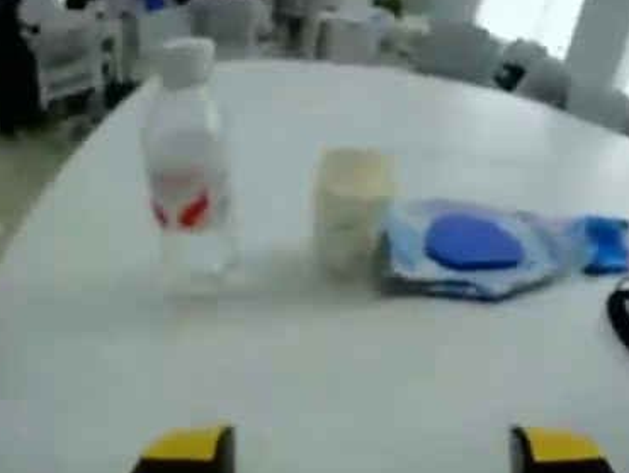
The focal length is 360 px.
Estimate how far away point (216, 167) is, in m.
0.191
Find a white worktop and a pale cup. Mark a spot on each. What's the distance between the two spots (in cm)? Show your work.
White worktop: at (320, 376), depth ≈ 22.1 cm
Pale cup: at (354, 211), depth ≈ 24.5 cm
Difference across the image ≈ 11.0 cm
Depth difference = 24.5 - 22.1 = 2.4 cm
Distance = sqrt(difference across the image^2 + depth difference^2) = sqrt(11.0^2 + 2.4^2) = 11.3 cm
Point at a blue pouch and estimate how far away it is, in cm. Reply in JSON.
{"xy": [481, 245], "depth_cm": 33.3}
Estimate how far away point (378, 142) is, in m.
0.499
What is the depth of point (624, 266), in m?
0.381
